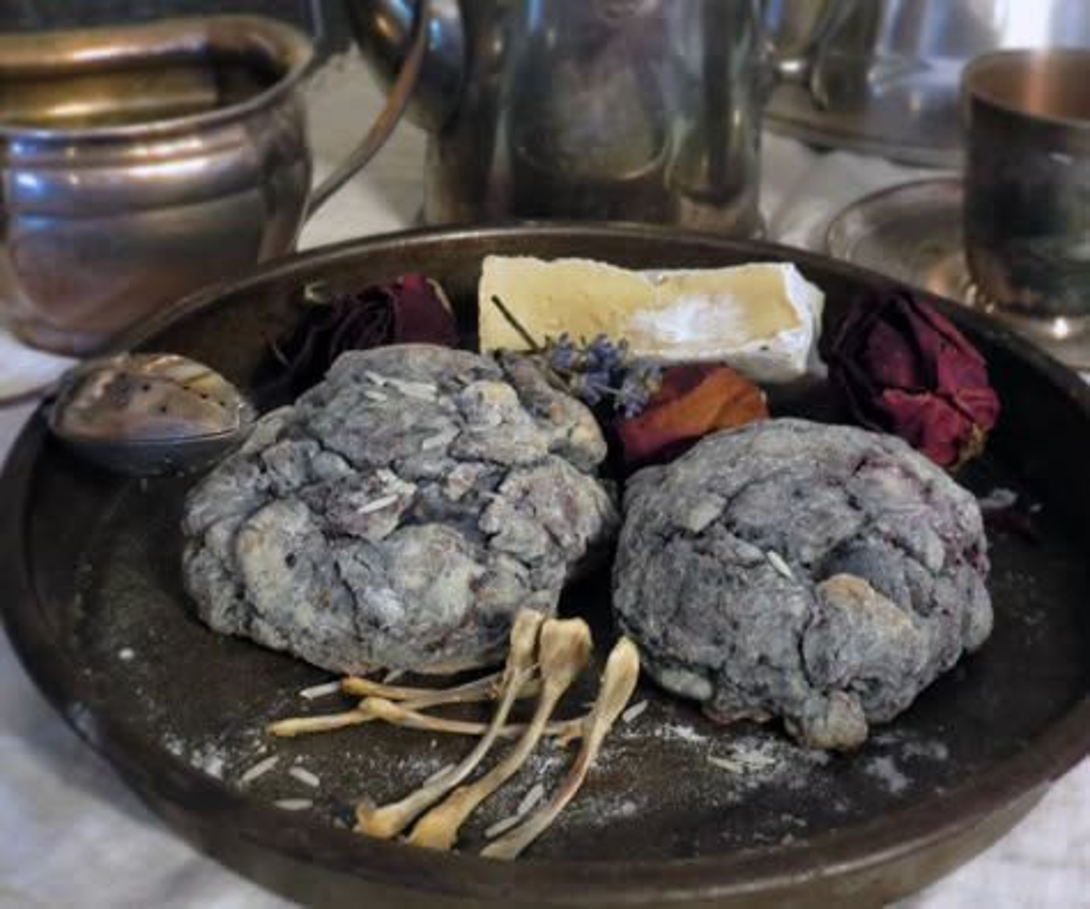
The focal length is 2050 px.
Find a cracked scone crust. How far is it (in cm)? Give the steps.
Pixel: (401, 512)
Edge pixels: (185, 581), (603, 447)
Size in the image = √((603 − 185)² + (581 − 447)²) = 439 px
True size ≈ 8.5 cm
Depth = focal length × true size ÷ size in the image = 2050 × 8.5 ÷ 439 = 39.7 cm
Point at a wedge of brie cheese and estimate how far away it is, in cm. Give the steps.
Pixel: (658, 311)
Edge pixels: (479, 293), (819, 325)
Size in the image = √((819 − 479)² + (325 − 293)²) = 342 px
True size ≈ 7.7 cm
Depth = focal length × true size ÷ size in the image = 2050 × 7.7 ÷ 342 = 46.2 cm
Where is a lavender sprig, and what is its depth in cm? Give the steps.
Pixel: (594, 367)
Edge pixels: (493, 302), (651, 394)
Size in the image = √((651 − 493)² + (394 − 302)²) = 183 px
True size ≈ 3.9 cm
Depth = focal length × true size ÷ size in the image = 2050 × 3.9 ÷ 183 = 43.7 cm
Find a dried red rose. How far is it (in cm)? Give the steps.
Pixel: (364, 325)
Edge pixels: (279, 355), (444, 298)
Size in the image = √((444 − 279)² + (355 − 298)²) = 175 px
True size ≈ 3.9 cm
Depth = focal length × true size ÷ size in the image = 2050 × 3.9 ÷ 175 = 45.7 cm
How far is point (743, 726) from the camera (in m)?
0.381
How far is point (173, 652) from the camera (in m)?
0.394
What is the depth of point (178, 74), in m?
0.548
